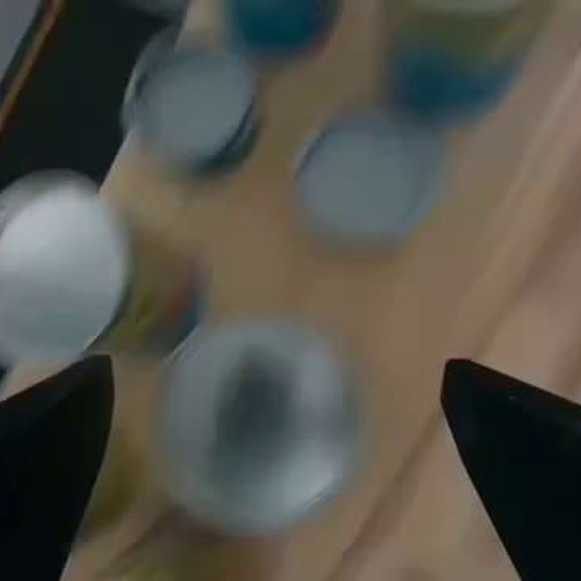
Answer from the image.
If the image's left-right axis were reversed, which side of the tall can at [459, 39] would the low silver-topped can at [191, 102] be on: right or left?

right

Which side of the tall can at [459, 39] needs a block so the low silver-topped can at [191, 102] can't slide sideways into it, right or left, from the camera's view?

left

